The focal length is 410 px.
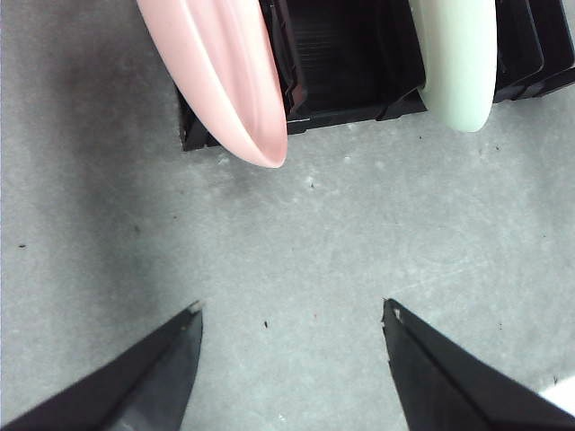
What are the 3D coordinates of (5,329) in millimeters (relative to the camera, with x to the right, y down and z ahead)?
(-191, 75, 271)

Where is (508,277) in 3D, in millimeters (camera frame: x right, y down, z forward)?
(216, 63, 415)

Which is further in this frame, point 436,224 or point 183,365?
point 436,224

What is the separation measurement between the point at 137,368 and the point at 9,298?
0.246m

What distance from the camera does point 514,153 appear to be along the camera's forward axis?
0.435 m

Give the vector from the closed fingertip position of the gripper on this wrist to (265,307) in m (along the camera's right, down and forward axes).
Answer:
(-0.024, 0.045, 0.208)

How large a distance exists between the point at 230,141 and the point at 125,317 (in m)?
0.168

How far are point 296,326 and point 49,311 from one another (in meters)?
0.181

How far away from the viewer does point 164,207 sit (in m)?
0.313

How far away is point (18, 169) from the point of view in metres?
0.283

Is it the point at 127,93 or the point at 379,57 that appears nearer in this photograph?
the point at 127,93

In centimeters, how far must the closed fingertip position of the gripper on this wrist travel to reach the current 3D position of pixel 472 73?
19.5

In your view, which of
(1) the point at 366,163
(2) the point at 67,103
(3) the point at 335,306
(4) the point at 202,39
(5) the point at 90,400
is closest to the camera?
(5) the point at 90,400

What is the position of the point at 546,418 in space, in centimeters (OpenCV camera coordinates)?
(4.2, 3.4, 6.7)

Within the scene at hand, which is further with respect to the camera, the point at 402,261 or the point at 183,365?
the point at 402,261

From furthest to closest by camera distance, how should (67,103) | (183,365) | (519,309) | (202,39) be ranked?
1. (519,309)
2. (67,103)
3. (202,39)
4. (183,365)

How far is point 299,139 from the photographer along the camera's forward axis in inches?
14.03

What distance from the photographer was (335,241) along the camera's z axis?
35.7 centimetres

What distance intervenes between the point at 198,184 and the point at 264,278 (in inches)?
3.66

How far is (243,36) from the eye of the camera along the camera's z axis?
1.001 feet

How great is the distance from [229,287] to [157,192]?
9.2cm

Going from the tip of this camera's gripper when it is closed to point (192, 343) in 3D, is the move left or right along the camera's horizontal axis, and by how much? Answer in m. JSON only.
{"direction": "left", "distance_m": 0.029}

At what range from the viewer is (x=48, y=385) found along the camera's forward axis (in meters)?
0.276

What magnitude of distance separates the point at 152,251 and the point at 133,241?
1.6 centimetres

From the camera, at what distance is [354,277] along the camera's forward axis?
0.359 meters

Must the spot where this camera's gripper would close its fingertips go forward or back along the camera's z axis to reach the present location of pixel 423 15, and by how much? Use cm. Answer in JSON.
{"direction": "forward", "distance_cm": 12.4}

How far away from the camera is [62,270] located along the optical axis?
0.937 feet
